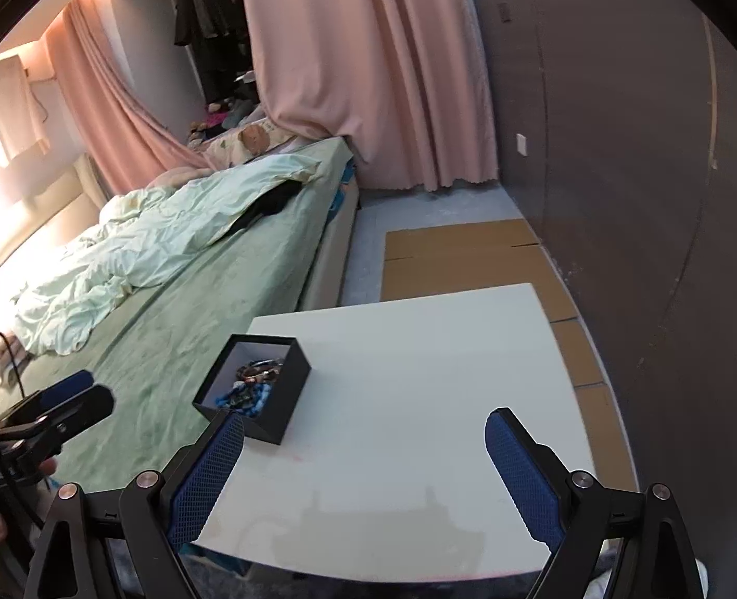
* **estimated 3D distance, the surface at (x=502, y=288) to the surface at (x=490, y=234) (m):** 1.0
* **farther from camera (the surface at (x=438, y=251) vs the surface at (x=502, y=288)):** surface at (x=438, y=251)
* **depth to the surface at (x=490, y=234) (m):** 1.3
